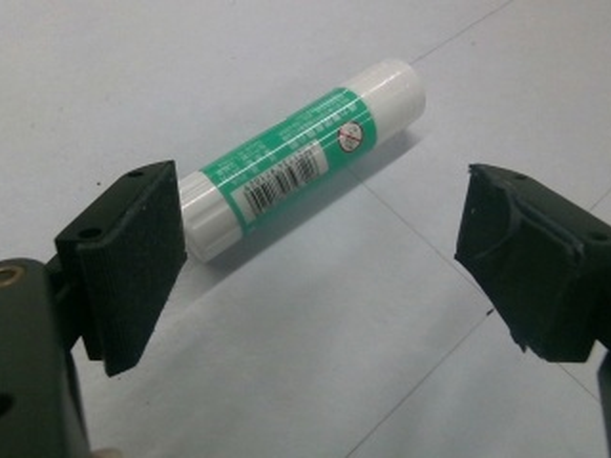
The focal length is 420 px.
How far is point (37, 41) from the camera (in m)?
0.189
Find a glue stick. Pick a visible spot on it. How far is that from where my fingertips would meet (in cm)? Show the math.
Where the fingertips would meet: pixel (312, 211), depth ~ 10.8 cm
Glue stick: pixel (245, 186), depth ~ 12.3 cm
Forward = object depth - fingertip depth = 12.3 - 10.8 = 1.5 cm
Right of the fingertips ~ -1.9 cm
Down from the fingertips ~ -0.8 cm
Straight-line distance = sqrt(forward**2 + right**2 + down**2) = sqrt(1.5**2 + (-1.9)**2 + (-0.8)**2) = 2.5 cm
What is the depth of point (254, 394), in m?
0.118
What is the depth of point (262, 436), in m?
0.113
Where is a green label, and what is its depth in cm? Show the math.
Position in the image: (293, 157)
Edge pixels: (275, 126), (313, 182)
Size in the image = sqrt((313 - 275)**2 + (182 - 126)**2) = 68 px
True size ~ 2.2 cm
Depth = focal length * true size / size in the image = 420 * 2.2 / 68 = 13.6 cm
